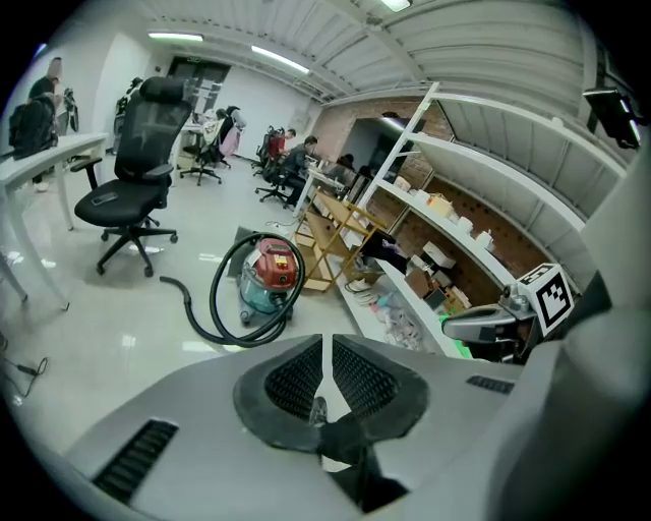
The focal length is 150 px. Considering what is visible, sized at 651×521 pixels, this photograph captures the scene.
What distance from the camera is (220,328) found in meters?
0.613

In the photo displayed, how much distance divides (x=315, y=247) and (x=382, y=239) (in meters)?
0.821

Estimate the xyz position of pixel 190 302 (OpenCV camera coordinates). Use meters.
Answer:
(-0.820, 0.256, 0.728)

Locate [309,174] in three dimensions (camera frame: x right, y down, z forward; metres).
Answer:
(-0.260, -1.243, 2.062)

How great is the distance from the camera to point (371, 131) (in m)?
1.527

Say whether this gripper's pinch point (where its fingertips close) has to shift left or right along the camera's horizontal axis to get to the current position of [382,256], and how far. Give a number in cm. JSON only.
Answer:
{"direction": "right", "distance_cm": 37.2}

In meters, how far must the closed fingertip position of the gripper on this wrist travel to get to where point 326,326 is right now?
1.121

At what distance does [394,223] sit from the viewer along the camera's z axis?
161.3 cm

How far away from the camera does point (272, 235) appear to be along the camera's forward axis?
907mm

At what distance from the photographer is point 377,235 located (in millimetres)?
1199

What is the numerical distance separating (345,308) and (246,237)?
101.4cm

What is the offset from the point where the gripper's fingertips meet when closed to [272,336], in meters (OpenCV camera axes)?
(-0.270, 0.306, 0.552)

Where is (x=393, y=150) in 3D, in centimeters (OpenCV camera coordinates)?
(50.9, -85.9, 100.2)

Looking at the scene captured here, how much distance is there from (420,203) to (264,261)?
96.0cm

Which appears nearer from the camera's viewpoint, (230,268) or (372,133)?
(230,268)

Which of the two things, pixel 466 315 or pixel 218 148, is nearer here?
pixel 466 315

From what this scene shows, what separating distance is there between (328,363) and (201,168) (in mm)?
3001

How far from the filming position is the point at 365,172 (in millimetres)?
1591

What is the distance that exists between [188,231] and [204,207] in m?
0.538

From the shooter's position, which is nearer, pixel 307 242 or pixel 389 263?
pixel 389 263

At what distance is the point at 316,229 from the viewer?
1.288 meters

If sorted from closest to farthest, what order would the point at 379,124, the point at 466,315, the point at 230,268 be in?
the point at 466,315 → the point at 230,268 → the point at 379,124

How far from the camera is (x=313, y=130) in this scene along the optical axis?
4.014 meters

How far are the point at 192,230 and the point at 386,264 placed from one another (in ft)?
5.491

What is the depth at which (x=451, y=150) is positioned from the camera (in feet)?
2.168

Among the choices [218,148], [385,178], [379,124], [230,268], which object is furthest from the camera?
[218,148]

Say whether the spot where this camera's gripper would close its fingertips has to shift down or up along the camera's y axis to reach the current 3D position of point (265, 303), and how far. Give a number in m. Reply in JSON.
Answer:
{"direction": "down", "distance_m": 0.193}
